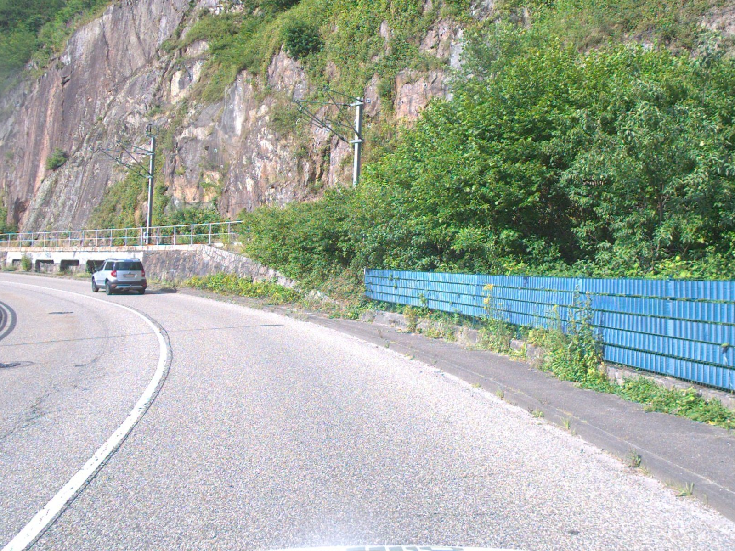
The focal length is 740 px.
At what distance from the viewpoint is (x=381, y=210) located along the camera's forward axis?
67.7ft

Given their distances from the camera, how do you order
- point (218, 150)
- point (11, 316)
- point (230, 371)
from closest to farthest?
1. point (230, 371)
2. point (11, 316)
3. point (218, 150)

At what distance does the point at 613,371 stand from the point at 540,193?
8.34 metres

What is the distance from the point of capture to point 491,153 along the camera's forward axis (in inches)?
644

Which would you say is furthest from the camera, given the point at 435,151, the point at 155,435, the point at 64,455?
the point at 435,151

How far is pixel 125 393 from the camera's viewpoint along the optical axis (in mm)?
9679

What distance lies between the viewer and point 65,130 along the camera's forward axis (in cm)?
7556

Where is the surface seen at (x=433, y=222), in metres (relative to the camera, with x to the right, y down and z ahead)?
(1.56, -1.19, 17.60)

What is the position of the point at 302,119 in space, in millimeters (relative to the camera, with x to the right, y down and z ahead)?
(-4074, -9222, 45971)

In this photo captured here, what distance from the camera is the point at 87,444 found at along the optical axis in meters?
6.88

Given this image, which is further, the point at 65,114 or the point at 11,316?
the point at 65,114

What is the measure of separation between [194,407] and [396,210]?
39.8 ft

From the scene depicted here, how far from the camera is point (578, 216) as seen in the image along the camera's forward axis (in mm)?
16935

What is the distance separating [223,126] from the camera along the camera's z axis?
2089 inches

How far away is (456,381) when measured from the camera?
1031 centimetres

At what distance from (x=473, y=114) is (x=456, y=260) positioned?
3.53 metres

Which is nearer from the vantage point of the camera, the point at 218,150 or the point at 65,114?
the point at 218,150

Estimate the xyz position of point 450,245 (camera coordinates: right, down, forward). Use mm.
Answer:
(2032, -686, 18088)

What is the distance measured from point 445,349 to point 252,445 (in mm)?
7201

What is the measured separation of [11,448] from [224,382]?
386 cm

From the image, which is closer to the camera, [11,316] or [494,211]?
[494,211]

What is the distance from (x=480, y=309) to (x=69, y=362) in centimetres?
760

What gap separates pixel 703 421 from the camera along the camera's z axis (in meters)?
7.04
